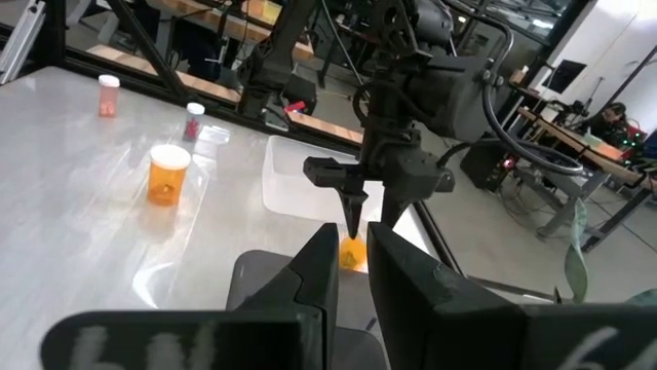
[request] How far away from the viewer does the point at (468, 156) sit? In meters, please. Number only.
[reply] 3.563
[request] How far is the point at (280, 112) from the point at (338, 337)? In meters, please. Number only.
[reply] 0.506
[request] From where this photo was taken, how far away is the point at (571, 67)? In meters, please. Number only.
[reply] 3.431
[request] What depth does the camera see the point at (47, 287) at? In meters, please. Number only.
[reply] 0.288
